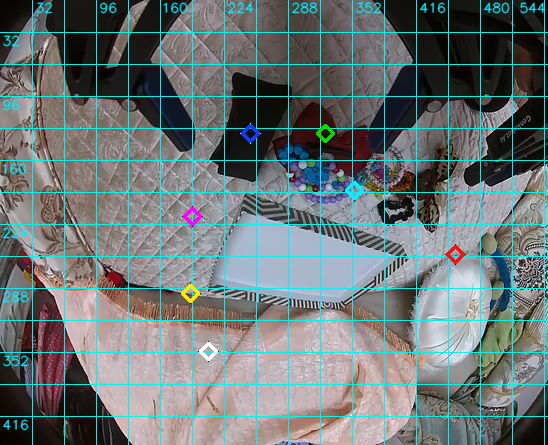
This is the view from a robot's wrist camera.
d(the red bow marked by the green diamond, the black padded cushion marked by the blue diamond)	0.077 metres
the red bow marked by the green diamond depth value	0.202 metres
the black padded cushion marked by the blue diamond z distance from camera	0.183 metres
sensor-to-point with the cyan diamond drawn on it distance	0.279 metres
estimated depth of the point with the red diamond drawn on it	0.468 metres
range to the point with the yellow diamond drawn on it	0.455 metres
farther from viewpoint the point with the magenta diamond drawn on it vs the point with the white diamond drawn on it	the point with the white diamond drawn on it
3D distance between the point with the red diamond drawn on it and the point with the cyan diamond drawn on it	0.493 metres
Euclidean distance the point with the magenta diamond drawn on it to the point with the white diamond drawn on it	0.308 metres
